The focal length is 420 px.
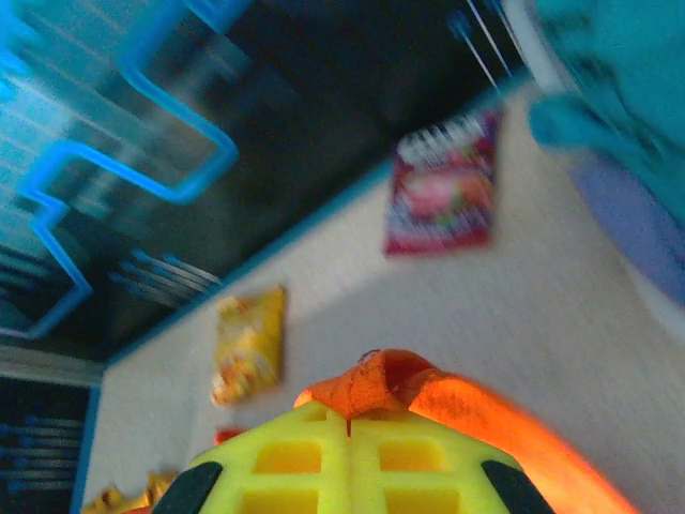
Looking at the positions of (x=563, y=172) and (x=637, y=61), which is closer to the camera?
(x=637, y=61)

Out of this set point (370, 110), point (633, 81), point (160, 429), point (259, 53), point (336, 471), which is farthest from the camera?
point (160, 429)

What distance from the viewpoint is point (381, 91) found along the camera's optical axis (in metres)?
0.46

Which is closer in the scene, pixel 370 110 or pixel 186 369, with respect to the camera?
pixel 370 110

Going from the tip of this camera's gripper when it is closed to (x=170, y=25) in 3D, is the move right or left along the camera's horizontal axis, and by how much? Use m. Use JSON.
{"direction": "left", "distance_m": 0.158}

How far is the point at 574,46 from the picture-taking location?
0.33m

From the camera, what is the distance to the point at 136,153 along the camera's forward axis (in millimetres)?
480

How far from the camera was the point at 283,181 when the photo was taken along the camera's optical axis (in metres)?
0.55

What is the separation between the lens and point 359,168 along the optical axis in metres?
0.55

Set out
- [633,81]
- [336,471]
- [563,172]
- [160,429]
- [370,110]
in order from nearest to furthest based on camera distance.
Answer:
[336,471] → [633,81] → [563,172] → [370,110] → [160,429]

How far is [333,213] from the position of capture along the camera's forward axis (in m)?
0.57

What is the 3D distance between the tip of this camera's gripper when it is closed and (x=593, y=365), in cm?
28.7

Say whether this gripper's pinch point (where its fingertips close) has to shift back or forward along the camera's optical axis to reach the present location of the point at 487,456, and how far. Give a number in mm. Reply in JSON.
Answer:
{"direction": "back", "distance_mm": 29}

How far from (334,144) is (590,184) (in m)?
0.32

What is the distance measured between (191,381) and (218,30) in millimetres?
488

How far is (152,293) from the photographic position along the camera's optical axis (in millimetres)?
709

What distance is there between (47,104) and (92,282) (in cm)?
32.3

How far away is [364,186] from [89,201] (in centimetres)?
35.1

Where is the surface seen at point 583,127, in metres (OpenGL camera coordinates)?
(0.146, 0.081, -0.252)

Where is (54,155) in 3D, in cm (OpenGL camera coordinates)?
(-32.7, 11.9, -46.7)

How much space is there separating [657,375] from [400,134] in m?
0.36

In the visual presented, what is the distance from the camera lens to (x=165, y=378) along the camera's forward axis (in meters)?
0.69

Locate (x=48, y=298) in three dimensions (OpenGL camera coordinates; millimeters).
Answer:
(-484, -60, -679)

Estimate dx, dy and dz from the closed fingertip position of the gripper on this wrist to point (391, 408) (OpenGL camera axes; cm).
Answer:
(0.8, 0.6, 1.3)

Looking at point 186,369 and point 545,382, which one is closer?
point 545,382

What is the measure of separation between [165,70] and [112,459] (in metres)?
0.65

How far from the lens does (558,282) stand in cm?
34.6
